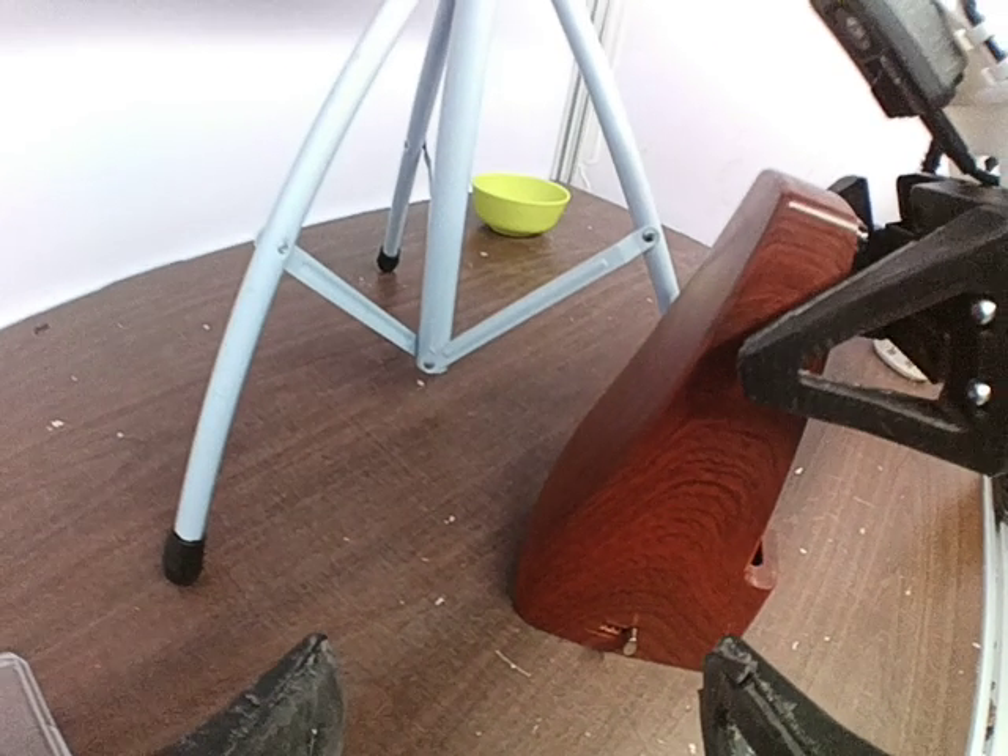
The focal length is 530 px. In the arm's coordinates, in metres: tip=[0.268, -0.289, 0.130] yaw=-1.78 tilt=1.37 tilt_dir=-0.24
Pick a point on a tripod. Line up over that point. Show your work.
Tripod: pixel (460, 35)
Spot straight below the gripper: below the image
Gap right in the image ≈ -0.046 m
Gap up in the image ≈ 0.211 m
Image right, in the arm's axes = (cos(yaw), sin(yaw)) = (cos(-1.78), sin(-1.78)) = (-0.208, -0.978)
Image up, in the arm's axes = (-sin(yaw), cos(yaw)) = (0.978, -0.208)
Move = gap right × image right + gap up × image up = -0.046 × (-0.208, -0.978) + 0.211 × (0.978, -0.208) = (0.216, 0.001) m
Target = tip + move = (0.268, -0.289) + (0.216, 0.001) = (0.484, -0.288) m
Distance to move = √(0.216² + 0.001²) = 0.216 m
Lined up already (within 0.02 m)? 0.216 ≥ 0.02, so no
